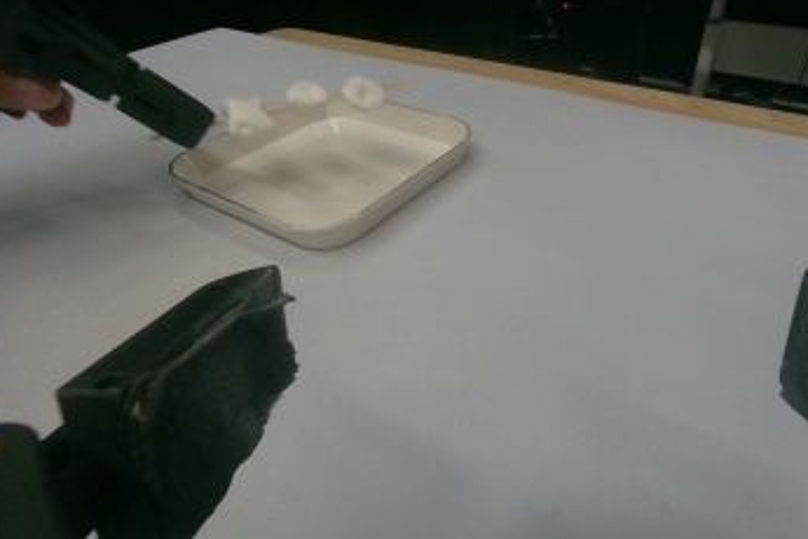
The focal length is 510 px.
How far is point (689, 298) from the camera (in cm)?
23.0
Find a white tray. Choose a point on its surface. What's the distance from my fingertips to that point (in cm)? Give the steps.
Where the fingertips would meet: at (522, 287), depth ≈ 11.2 cm
White tray: at (312, 179), depth ≈ 32.3 cm
Forward = object depth − fingertip depth = 32.3 − 11.2 = 21.1 cm
Right of the fingertips ≈ -11.6 cm
Down from the fingertips ≈ -5.6 cm
Total distance = √(forward² + right² + down²) = √(21.1² + (-11.6)² + (-5.6)²) = 24.7 cm
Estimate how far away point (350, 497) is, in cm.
16.3
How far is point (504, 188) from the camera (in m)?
0.311
